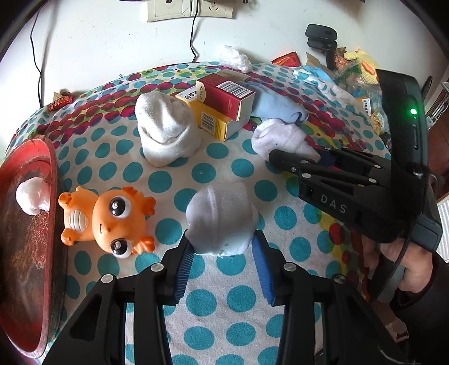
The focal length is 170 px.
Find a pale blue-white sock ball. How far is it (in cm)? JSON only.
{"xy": [222, 219], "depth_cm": 9.5}
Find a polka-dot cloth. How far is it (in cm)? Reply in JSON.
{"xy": [225, 174], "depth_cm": 17.5}
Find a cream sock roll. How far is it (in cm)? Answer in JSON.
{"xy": [165, 131], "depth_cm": 12.0}
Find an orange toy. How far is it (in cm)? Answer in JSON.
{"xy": [109, 219], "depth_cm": 9.8}
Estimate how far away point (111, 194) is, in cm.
10.7
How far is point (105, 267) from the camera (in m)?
0.117
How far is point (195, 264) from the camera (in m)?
0.132
